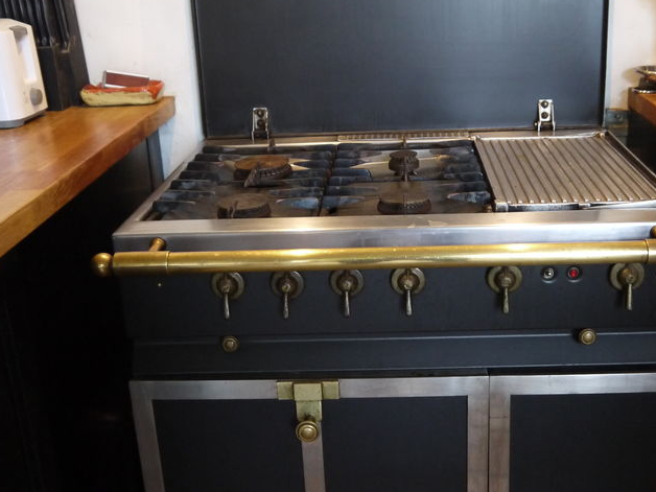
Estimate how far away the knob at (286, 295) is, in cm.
120.8
